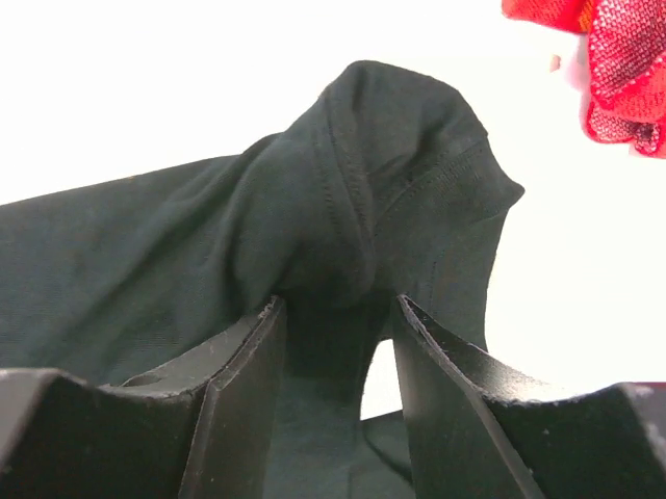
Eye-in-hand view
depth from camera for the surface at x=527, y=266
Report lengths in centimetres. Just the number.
16.5
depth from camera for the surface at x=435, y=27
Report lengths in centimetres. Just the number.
14.0
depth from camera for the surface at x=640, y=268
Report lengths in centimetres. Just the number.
17.2
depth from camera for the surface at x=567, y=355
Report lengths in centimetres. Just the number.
17.8
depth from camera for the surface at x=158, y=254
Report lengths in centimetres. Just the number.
13.7
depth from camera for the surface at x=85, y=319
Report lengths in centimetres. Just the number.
13.8
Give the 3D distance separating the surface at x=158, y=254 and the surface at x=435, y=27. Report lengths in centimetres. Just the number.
12.2
